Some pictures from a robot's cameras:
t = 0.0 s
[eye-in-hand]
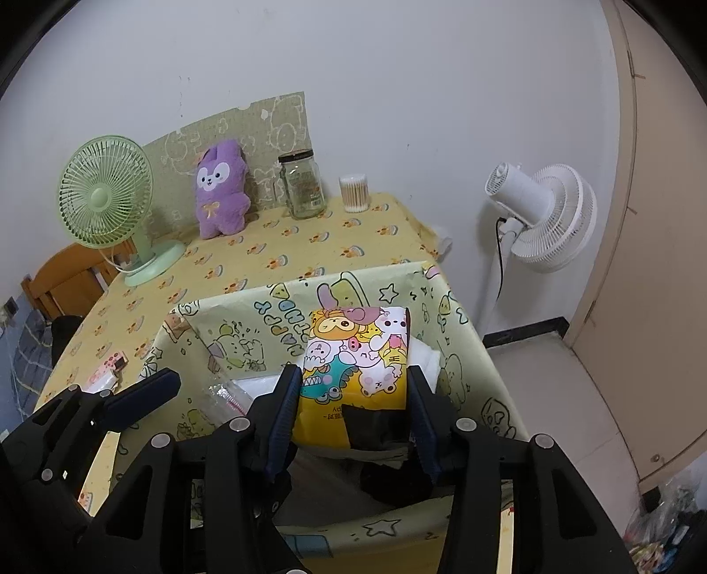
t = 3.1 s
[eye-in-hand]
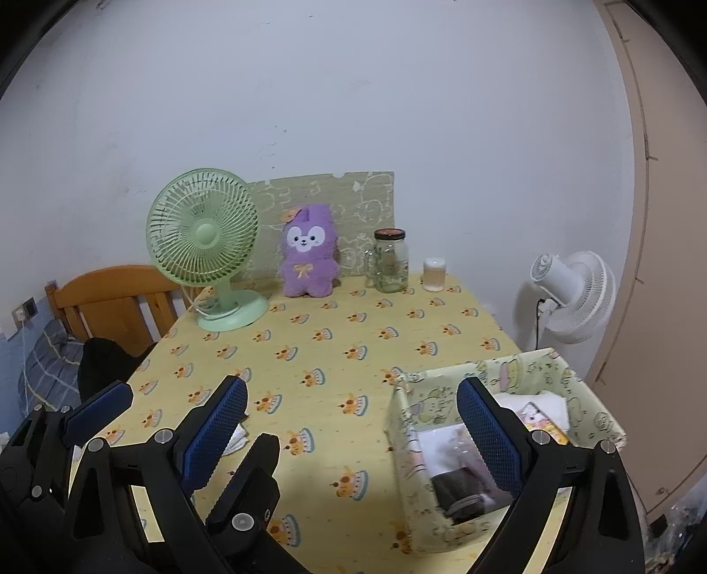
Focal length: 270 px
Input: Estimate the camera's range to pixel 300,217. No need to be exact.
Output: about 63 centimetres
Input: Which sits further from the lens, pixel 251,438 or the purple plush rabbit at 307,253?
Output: the purple plush rabbit at 307,253
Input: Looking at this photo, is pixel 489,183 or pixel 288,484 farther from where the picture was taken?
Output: pixel 489,183
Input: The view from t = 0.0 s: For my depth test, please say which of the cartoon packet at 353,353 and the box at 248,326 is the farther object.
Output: the box
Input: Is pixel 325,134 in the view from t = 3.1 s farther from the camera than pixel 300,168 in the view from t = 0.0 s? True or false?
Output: true
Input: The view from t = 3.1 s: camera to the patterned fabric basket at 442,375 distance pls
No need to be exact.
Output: about 24 centimetres
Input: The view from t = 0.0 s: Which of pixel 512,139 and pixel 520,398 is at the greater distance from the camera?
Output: pixel 520,398
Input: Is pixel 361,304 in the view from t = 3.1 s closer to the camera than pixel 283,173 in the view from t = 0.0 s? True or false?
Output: false
